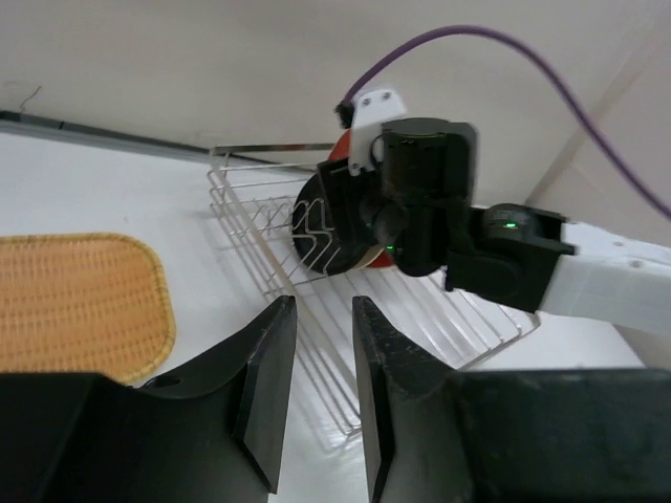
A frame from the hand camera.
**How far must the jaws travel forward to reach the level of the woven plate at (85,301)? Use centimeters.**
The woven plate at (85,301): 15.2 centimeters.

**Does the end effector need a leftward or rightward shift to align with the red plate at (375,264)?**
It's right for the red plate at (375,264).

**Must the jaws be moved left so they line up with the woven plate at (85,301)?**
Yes

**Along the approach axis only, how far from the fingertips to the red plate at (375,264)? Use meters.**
Around 0.271 meters to go.

